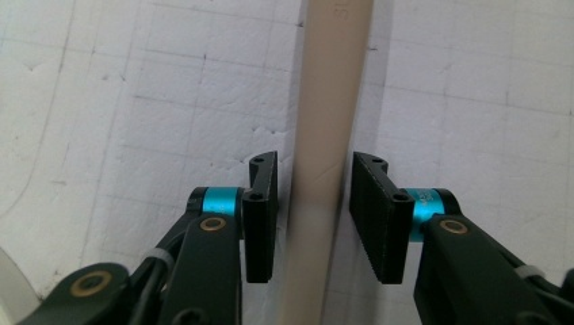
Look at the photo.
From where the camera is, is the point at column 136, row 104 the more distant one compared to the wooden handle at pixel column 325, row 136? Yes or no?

yes

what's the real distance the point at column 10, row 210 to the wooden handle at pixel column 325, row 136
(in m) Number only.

0.12

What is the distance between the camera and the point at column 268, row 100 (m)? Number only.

0.11

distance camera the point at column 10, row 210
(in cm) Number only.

11

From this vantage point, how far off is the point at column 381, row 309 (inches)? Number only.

4

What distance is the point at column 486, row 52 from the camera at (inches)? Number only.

5

